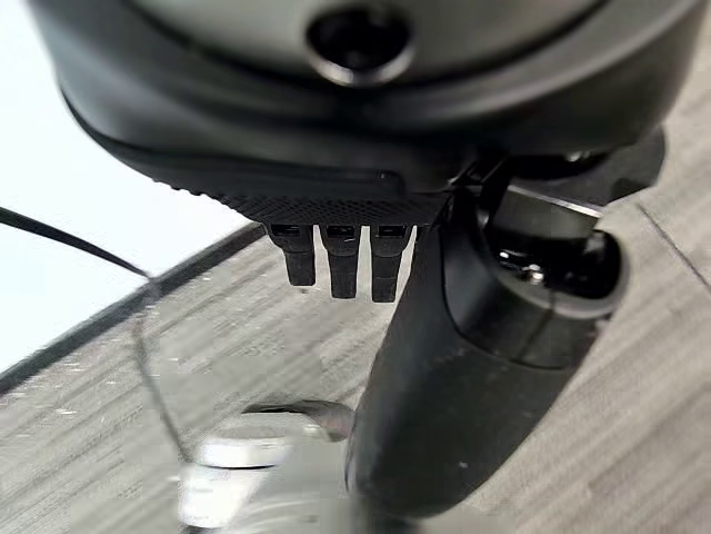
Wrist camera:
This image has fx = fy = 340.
Give me the range from the camera to the point at [19, 385].
Around 0.56 m
Find the depth of the point at [237, 178].
Around 0.07 m
distance from camera to the point at [49, 470]?
Around 0.54 m
Is the point at [683, 412] in front of the point at [389, 159], as seen from the camera?
No
The point at [633, 473] is how far from the camera?
Around 0.57 m
Estimate depth: the point at [672, 318].
Around 0.62 m
